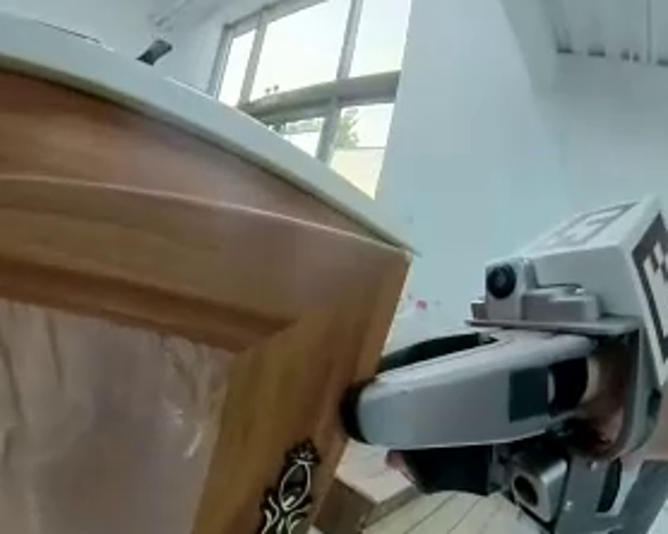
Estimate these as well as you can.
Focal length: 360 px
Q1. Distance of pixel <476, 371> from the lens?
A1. 0.14 meters

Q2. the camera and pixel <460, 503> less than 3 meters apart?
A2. Yep

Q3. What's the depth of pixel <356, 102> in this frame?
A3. 4.17 meters

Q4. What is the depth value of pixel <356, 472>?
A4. 0.99 meters

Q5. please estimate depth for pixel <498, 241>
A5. 2.89 meters

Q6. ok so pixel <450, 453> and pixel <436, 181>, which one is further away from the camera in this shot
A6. Pixel <436, 181>

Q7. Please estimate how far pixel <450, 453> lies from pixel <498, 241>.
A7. 2.95 meters

